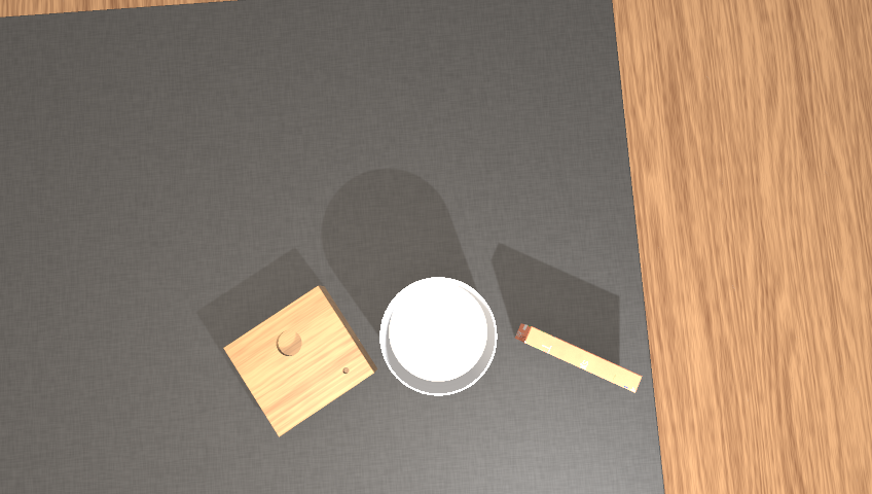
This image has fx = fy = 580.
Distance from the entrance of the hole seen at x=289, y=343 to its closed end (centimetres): 1.0 centimeters
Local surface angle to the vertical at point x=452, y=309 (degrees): 90 degrees
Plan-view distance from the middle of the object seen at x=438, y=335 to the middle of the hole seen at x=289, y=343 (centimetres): 18.1 centimeters
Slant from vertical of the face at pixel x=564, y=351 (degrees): 90 degrees
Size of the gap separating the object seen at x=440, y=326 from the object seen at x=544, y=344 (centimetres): 3.3 centimeters
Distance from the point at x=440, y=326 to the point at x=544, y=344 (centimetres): 14.3 centimeters
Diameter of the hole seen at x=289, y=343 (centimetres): 3.1 centimeters
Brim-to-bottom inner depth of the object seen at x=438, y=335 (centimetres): 9.4 centimeters
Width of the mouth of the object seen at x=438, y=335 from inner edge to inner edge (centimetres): 12.6 centimeters
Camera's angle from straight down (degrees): 5 degrees
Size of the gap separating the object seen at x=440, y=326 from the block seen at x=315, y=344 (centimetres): 2.5 centimeters
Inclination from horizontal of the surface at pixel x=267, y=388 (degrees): 0 degrees
